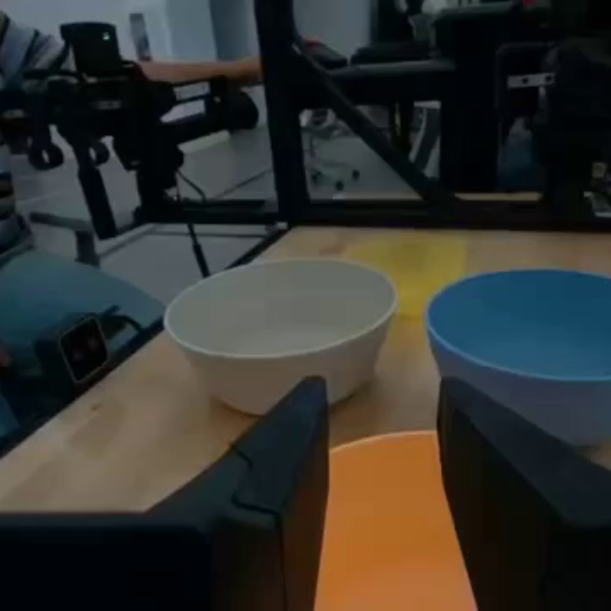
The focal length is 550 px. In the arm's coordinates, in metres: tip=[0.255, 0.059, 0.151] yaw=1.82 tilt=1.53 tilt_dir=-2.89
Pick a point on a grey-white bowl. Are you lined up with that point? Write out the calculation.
Grey-white bowl: at (282, 323)
Going straight down, the gripper lands: below the picture
Gap right in the picture ~ -0.056 m
Gap up in the picture ~ 0.351 m
Picture right, in the arm's axes = (cos(yaw), sin(yaw)) = (cos(1.82), sin(1.82)) = (-0.247, 0.969)
Picture up, in the arm's axes = (-sin(yaw), cos(yaw)) = (-0.969, -0.247)
Move = gap right * picture right + gap up * picture up = -0.056 * (-0.247, 0.969) + 0.351 * (-0.969, -0.247) = (-0.326, -0.141) m
Goal = tip + move = (0.255, 0.059) + (-0.326, -0.141) = (-0.071, -0.082) m
Distance to move = sqrt((-0.326)**2 + (-0.141)**2) = 0.355 m
Lined up (within 0.02 m)? 0.355 >= 0.02, so no
